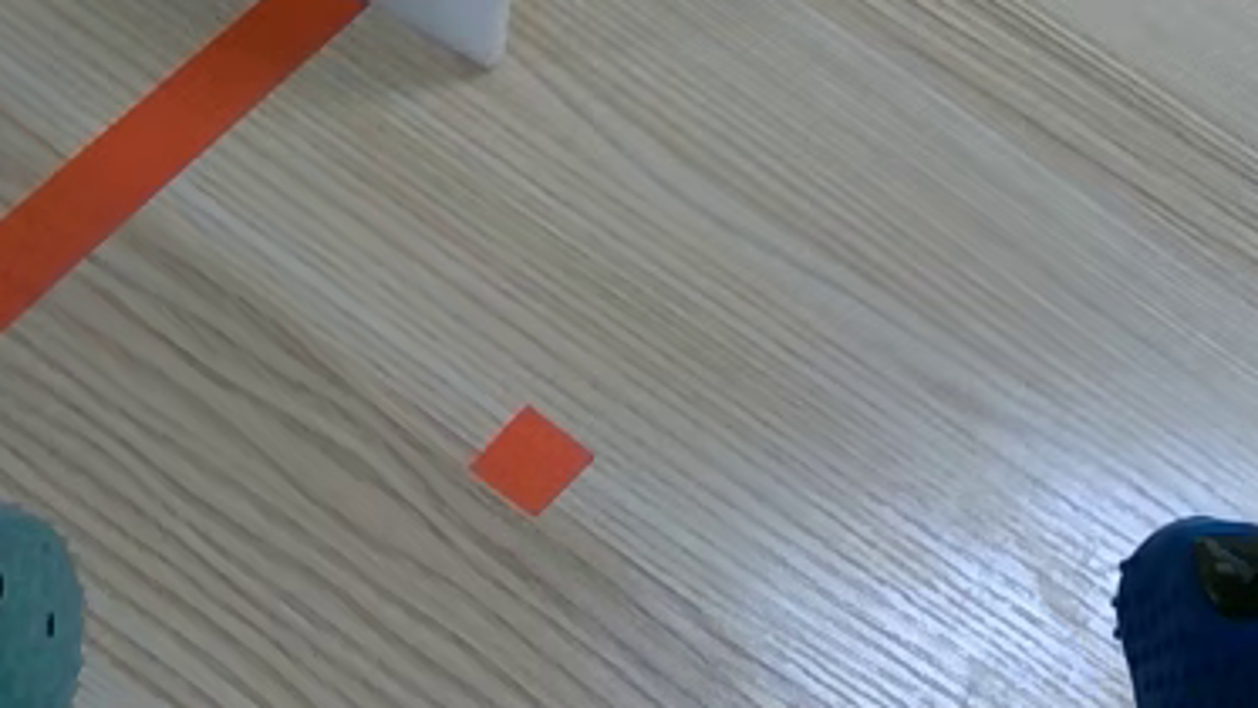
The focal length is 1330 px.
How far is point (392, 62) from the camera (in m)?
0.322
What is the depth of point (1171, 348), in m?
0.335
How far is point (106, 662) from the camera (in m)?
0.261
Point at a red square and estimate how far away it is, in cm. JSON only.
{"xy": [534, 460], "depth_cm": 29.3}
